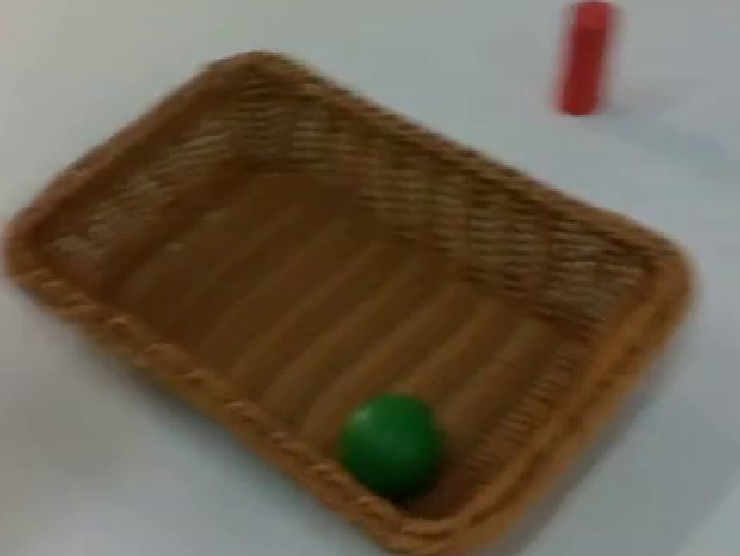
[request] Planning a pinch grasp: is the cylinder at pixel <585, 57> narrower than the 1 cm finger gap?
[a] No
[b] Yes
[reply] [a]
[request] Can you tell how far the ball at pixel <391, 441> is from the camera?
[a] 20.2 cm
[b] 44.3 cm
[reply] [b]
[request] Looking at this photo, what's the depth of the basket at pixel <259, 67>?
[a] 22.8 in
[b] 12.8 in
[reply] [a]
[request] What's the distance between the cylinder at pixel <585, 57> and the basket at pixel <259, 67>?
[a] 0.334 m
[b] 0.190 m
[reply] [b]
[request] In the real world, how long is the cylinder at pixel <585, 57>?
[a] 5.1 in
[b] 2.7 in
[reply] [b]
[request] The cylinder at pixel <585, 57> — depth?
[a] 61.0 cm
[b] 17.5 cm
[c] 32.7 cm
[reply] [a]
